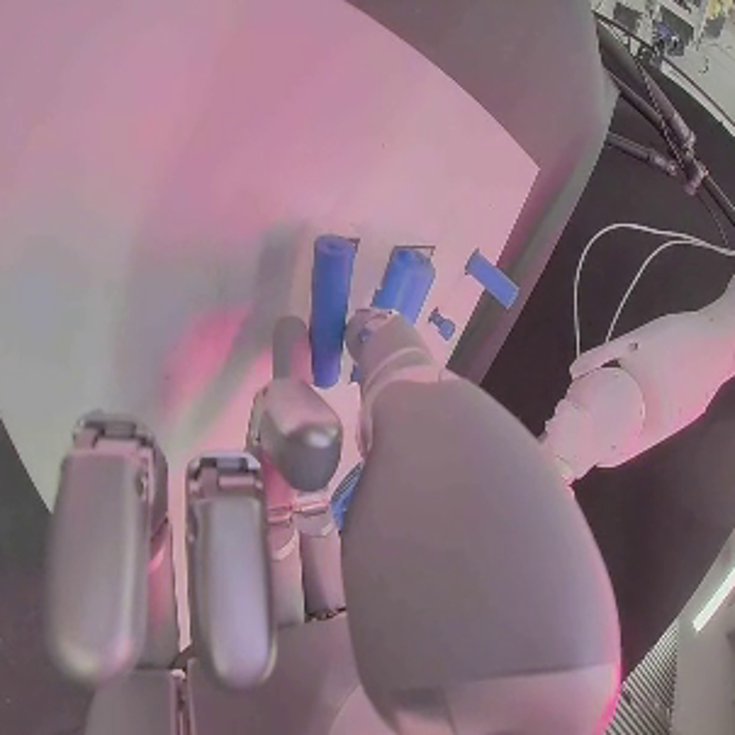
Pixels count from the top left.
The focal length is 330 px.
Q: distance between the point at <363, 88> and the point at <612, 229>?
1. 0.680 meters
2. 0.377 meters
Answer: 1. 0.680 meters
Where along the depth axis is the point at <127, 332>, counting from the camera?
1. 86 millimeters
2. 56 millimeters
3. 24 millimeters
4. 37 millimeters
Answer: 1. 86 millimeters
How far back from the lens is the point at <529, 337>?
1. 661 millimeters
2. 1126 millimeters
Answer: 1. 661 millimeters
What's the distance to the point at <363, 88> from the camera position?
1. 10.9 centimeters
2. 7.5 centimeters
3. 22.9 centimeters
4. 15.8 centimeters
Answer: 1. 10.9 centimeters
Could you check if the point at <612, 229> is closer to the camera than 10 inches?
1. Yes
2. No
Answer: 2. No
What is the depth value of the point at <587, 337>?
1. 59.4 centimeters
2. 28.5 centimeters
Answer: 1. 59.4 centimeters
